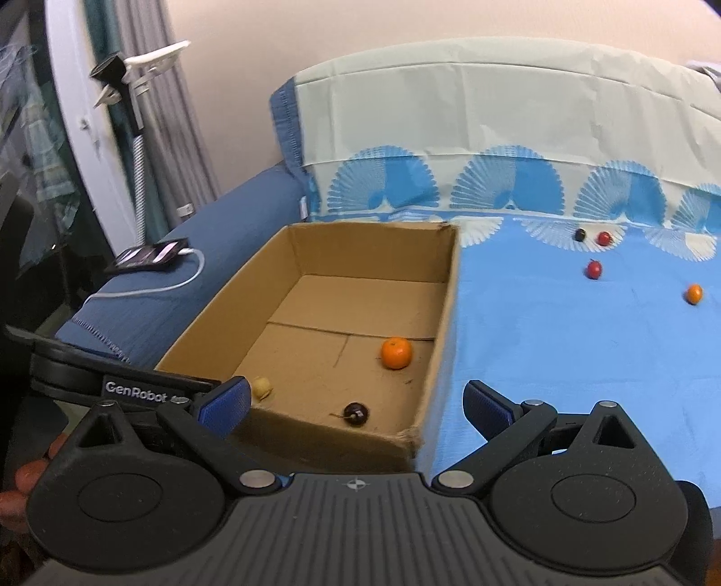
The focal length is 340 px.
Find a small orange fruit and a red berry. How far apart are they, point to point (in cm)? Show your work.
Small orange fruit: at (396, 350), depth ≈ 39.2 cm
Red berry: at (594, 267), depth ≈ 48.5 cm
Offset across the image ≈ 38.8 cm
Depth offset = 48.5 - 39.2 = 9.3 cm
Straight-line distance = √(offset across the image² + depth offset²) = √(38.8² + 9.3²) = 39.9 cm
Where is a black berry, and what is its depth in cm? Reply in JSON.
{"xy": [356, 412], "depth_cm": 33.7}
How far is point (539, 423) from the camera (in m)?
0.075
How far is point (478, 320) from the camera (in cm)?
47.9
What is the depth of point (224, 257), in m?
0.539
